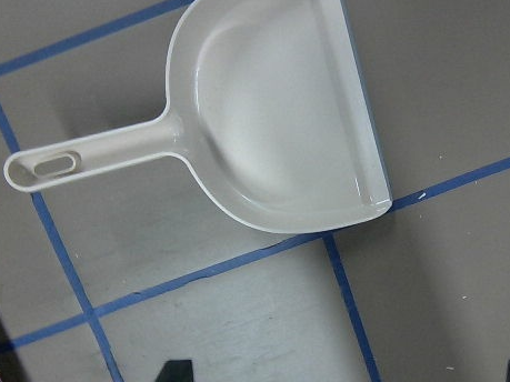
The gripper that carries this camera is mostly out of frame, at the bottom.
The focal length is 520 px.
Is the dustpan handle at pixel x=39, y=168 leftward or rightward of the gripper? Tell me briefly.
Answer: Hmm, left.
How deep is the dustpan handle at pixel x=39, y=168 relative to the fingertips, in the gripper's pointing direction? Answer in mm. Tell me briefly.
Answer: Still 245 millimetres.
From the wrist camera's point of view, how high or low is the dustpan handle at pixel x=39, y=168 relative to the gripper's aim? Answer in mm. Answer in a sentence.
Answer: Moving 42 millimetres up aligns it.
